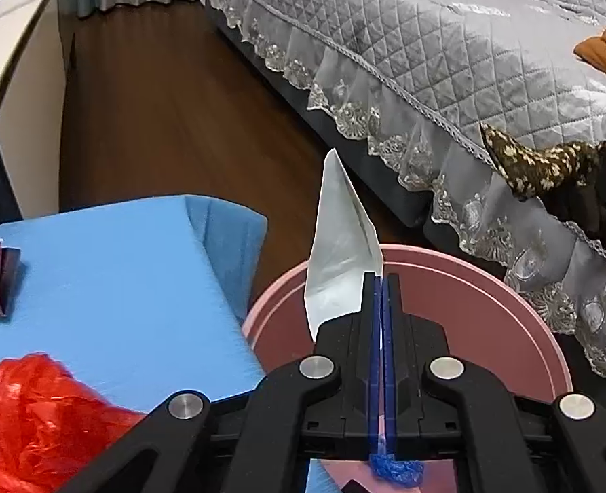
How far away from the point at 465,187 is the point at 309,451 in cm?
51.4

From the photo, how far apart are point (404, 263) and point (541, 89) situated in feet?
0.833

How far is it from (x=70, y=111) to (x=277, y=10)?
62.6cm

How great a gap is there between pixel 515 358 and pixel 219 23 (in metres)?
1.418

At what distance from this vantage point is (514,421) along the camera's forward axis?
0.203 feet

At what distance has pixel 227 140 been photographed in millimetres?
949

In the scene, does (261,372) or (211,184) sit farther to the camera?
(211,184)

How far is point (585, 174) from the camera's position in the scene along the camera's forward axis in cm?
15.5

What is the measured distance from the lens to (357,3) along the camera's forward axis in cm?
61.5

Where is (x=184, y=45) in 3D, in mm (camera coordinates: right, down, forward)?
(-462, -702, 1360)

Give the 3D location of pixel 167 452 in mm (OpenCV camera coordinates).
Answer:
(-24, 35, 62)

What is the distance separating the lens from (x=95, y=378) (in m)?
0.213

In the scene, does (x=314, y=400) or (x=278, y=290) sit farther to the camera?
(x=278, y=290)

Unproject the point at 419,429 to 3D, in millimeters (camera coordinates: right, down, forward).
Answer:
(19, 34, 69)

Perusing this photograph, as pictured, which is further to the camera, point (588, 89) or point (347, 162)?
point (347, 162)

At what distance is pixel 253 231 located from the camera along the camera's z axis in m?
0.441

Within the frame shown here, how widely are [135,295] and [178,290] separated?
2.9 centimetres

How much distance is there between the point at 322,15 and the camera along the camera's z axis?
2.325 ft

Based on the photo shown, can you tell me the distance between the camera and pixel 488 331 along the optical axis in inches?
13.65

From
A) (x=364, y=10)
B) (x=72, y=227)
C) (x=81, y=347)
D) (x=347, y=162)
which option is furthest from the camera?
(x=347, y=162)

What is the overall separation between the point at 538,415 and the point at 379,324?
0.146 feet

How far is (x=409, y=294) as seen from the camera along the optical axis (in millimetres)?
374

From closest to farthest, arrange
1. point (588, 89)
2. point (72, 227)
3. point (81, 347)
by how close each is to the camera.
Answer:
point (81, 347), point (72, 227), point (588, 89)
